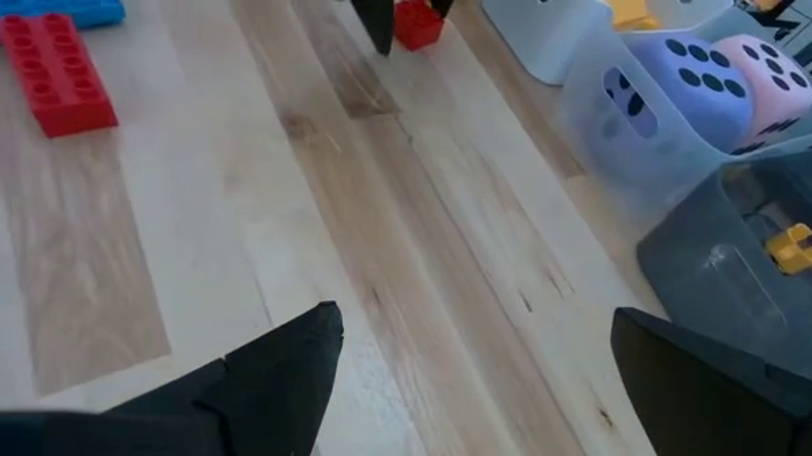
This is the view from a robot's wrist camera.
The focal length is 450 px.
Operator: Suppose someone nudged the pink die at <778, 79> closer to the gripper. In the camera's view, would it shift left or right? Return JSON.
Robot: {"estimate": "left"}
Operator: If the pink die at <778, 79> were slid straight up to the top edge of the photo, would it still be in the left half? Return JSON.
Robot: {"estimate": "no"}
Operator: From the viewpoint of someone standing in front of the camera but facing toward the lens, on which side, left or right, does the red block at <49, 60> sit relative to the purple die at <704, 86>? Return JSON.
Robot: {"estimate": "right"}
Operator: After swapping the positions of the red block at <49, 60> and the purple die at <704, 86> in an editor, which side of the red block at <49, 60> is the purple die at <704, 86> on, left or right? Return JSON.
Robot: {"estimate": "left"}
Operator: If the only one of the red block at <49, 60> and the pink die at <778, 79> left unmoved is the one nearest the lens, is the red block at <49, 60> left unmoved? Return JSON.
Robot: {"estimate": "yes"}
